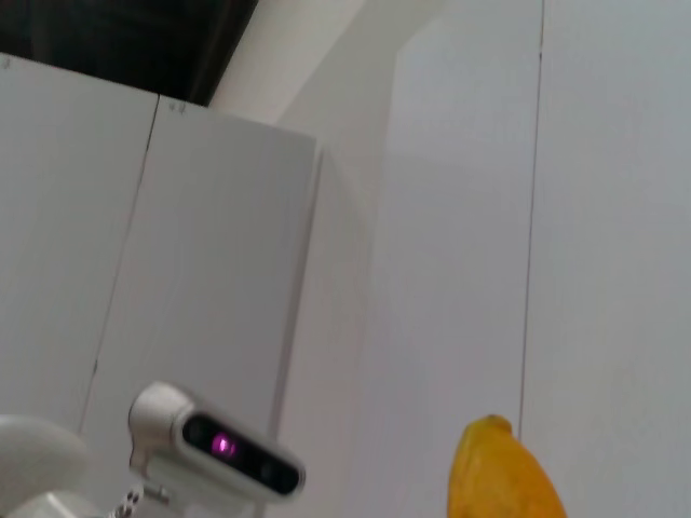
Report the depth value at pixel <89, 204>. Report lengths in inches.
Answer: 51.6 in
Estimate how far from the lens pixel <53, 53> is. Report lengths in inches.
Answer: 148.1 in
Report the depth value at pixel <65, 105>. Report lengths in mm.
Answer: 1336 mm
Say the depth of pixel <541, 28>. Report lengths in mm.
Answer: 715 mm
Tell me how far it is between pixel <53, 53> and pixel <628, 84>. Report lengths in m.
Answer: 3.874 m
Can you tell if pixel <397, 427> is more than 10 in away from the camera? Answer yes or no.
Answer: Yes
